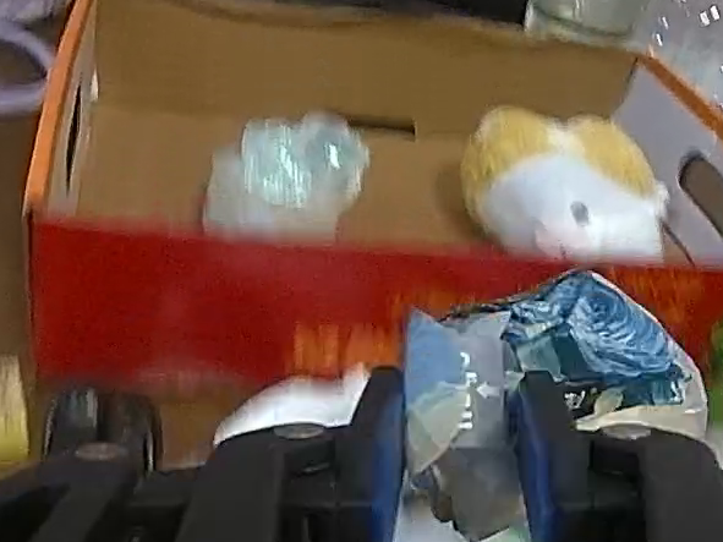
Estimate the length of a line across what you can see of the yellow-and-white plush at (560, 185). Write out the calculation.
Real span ≈ 9.9 cm
Edge pixels: (461, 174), (665, 198)
Span in the image = √((665 - 461)² + (198 - 174)²) = 205 px
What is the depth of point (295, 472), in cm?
9.9
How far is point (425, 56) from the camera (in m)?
0.51
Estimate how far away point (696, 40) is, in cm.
68.4
